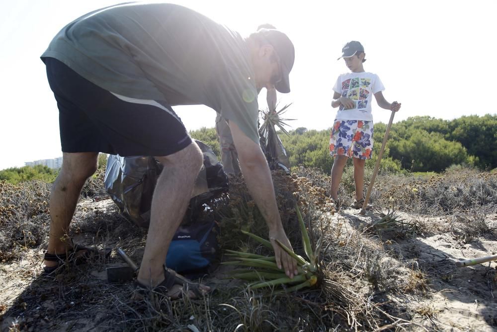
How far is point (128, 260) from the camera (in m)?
2.217
